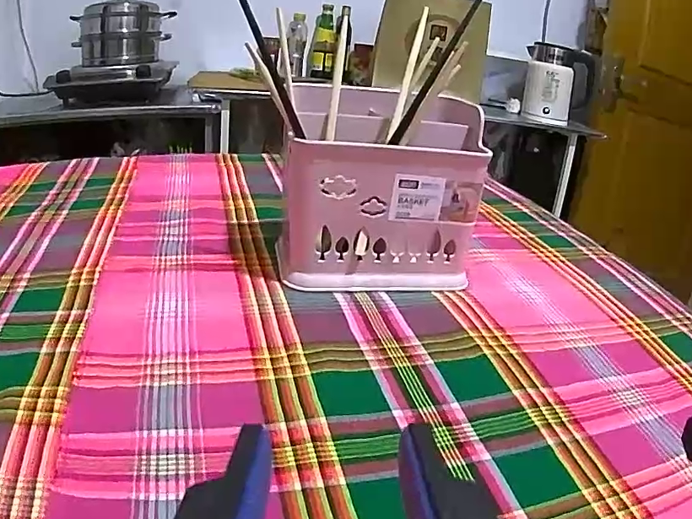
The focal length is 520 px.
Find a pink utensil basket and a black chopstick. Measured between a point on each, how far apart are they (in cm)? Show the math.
Pink utensil basket: at (370, 214), depth ≈ 36.1 cm
Black chopstick: at (412, 111), depth ≈ 34.5 cm
Gap across the image ≈ 7.8 cm
Depth gap = 36.1 - 34.5 = 1.6 cm
Straight-line distance = √(gap across the image² + depth gap²) = √(7.8² + 1.6²) = 8.0 cm
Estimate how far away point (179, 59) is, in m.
1.520
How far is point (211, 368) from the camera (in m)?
0.289
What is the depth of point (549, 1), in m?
1.561
